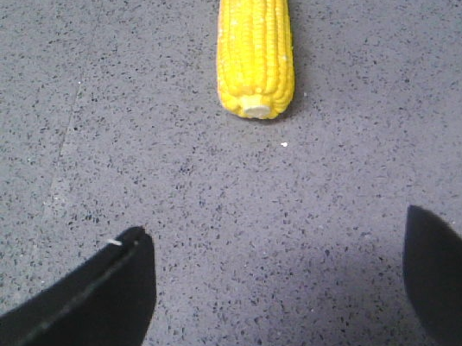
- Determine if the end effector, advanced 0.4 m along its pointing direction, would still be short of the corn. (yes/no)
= no
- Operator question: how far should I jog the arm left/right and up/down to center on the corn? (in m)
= left 0.017, up 0.034
